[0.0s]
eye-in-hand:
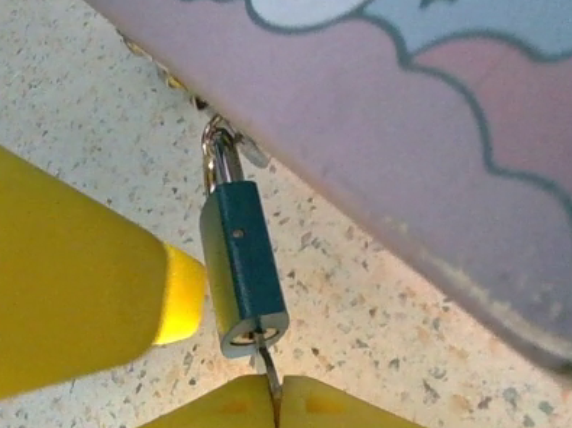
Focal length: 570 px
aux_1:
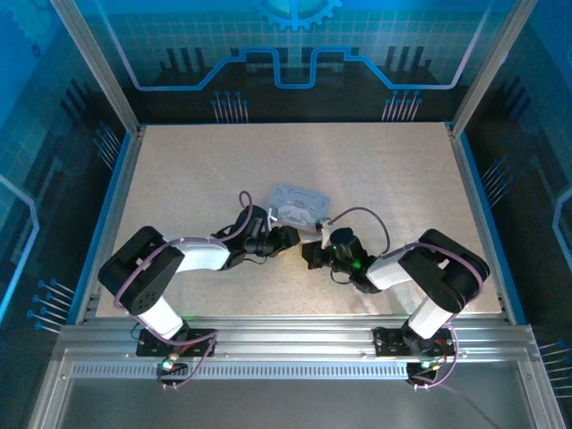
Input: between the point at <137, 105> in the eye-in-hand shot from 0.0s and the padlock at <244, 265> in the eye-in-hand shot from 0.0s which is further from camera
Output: the point at <137, 105> in the eye-in-hand shot from 0.0s
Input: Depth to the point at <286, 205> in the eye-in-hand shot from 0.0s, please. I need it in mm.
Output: 151mm
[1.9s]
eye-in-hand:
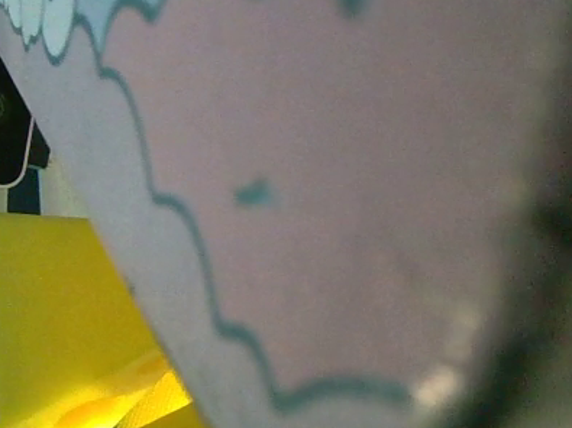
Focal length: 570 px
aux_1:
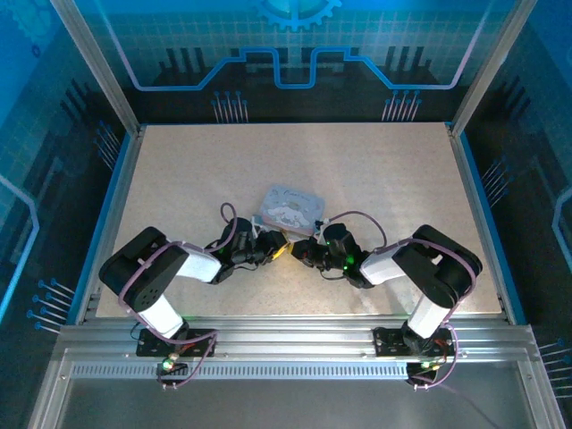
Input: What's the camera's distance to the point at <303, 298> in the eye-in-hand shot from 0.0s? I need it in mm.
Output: 138mm
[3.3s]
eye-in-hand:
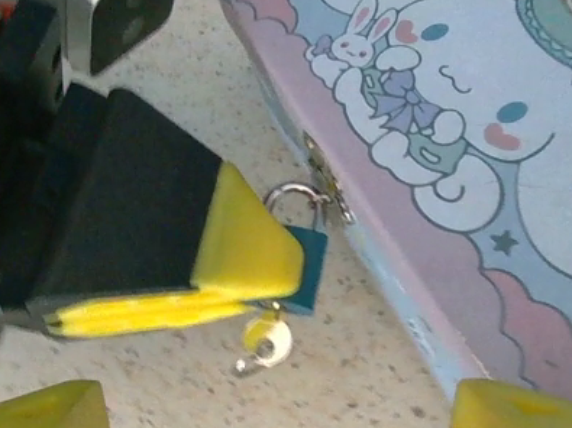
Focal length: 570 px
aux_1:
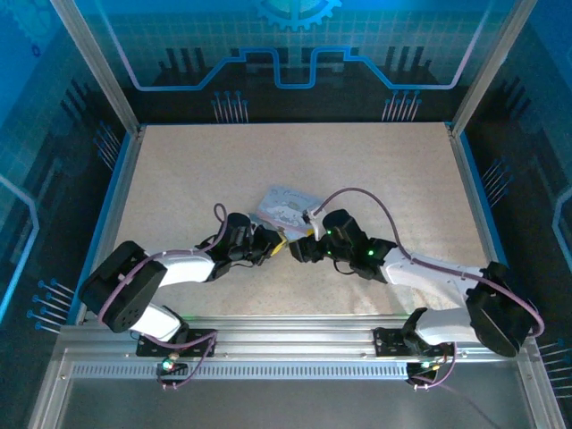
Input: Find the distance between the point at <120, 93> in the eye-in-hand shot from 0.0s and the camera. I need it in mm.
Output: 217mm
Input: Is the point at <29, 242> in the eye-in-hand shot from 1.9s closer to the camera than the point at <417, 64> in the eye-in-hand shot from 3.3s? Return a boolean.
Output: true
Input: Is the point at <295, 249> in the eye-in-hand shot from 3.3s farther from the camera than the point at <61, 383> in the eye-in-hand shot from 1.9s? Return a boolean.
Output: true
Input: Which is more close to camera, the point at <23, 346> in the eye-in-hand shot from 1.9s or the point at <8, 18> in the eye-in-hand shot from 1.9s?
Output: the point at <23, 346> in the eye-in-hand shot from 1.9s
